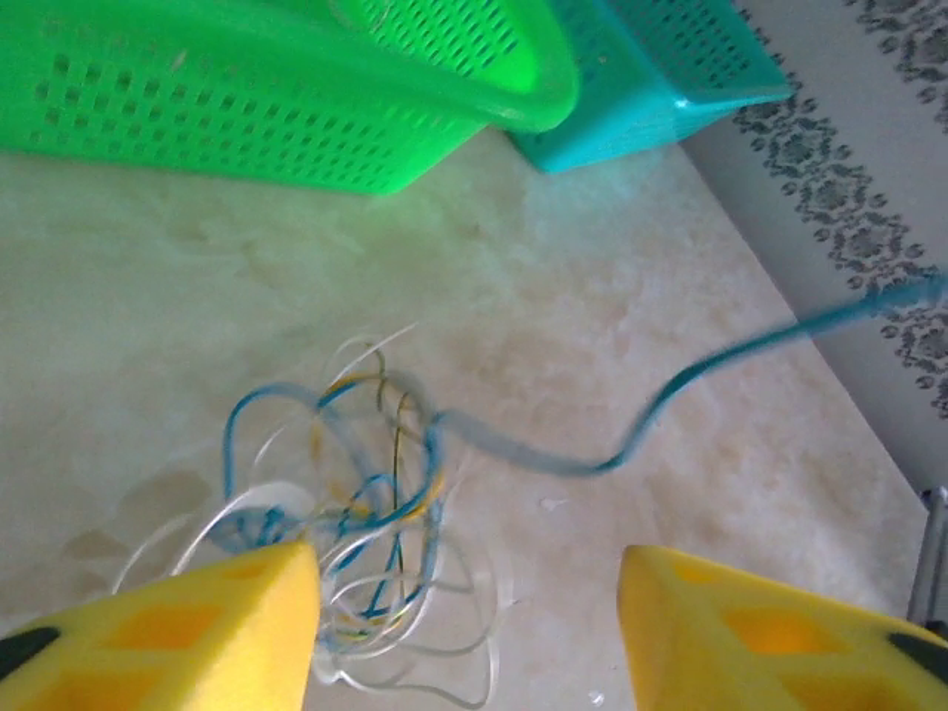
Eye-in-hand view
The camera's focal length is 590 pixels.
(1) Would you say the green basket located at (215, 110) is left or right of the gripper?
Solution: left
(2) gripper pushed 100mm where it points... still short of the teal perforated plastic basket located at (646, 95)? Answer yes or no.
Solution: yes
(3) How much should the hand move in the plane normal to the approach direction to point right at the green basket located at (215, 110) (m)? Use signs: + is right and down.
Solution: [-0.081, -0.063]
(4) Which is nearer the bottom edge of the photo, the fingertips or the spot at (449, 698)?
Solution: the spot at (449, 698)
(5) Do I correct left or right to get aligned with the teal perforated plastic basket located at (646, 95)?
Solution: right
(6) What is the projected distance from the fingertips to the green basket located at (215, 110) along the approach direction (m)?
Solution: 0.131
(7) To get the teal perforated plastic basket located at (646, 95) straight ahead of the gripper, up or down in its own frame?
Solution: up
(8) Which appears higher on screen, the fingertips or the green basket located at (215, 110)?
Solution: the green basket located at (215, 110)
